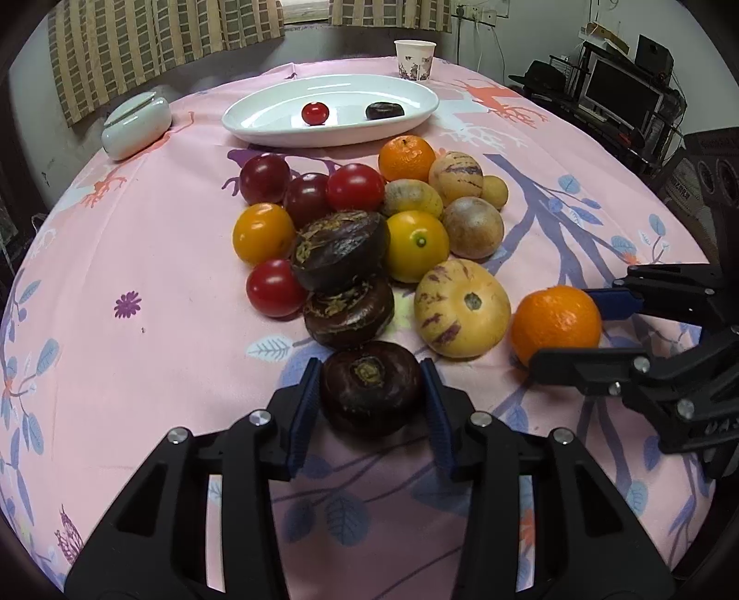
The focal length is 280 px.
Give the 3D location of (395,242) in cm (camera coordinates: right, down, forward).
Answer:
(1.2, -2.4, 13.1)

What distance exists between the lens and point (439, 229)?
0.439ft

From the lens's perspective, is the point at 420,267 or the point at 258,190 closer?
the point at 420,267

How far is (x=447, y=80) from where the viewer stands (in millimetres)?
409

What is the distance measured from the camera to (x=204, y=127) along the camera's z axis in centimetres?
31.1

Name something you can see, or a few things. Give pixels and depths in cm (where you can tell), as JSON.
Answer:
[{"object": "dark water chestnut", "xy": [371, 387]}, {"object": "pink tablecloth", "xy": [137, 369], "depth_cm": 11.7}, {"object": "lidded white jar", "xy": [136, 124]}, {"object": "paper cup", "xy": [414, 60], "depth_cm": 35.1}, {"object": "white oval dish", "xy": [258, 124]}]

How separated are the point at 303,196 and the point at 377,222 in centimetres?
6.4

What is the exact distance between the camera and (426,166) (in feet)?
0.625

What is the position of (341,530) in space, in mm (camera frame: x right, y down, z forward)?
(-11, 93, 82)

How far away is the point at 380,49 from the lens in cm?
81.3

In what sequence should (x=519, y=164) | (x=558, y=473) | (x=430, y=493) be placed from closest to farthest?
(x=558, y=473), (x=430, y=493), (x=519, y=164)

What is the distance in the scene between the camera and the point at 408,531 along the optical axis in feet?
0.268

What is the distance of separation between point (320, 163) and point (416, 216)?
0.122 meters

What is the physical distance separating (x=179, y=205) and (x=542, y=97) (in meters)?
1.482

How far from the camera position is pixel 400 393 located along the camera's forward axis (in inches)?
3.90

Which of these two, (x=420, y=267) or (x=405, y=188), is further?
(x=405, y=188)

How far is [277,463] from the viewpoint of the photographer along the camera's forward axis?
0.063 m

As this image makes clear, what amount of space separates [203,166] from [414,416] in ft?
0.951
